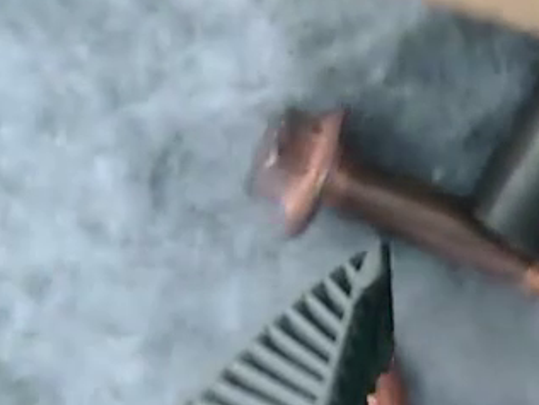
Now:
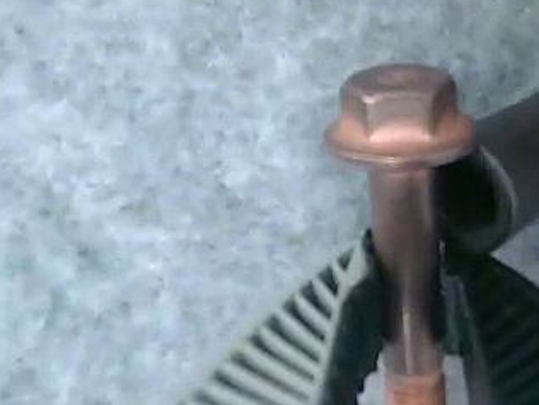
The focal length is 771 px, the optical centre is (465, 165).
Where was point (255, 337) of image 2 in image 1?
on the gripper
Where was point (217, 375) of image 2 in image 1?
on the gripper
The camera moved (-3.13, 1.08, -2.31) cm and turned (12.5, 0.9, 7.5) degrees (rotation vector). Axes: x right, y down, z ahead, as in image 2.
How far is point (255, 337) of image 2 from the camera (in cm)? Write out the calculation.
Same point in image 1: it moves with the camera, so can't triangulate
Estimated depth ≈ 9.7 cm
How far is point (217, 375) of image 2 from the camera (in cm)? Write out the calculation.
Same point in image 1: it moves with the camera, so can't triangulate
Estimated depth ≈ 9.2 cm
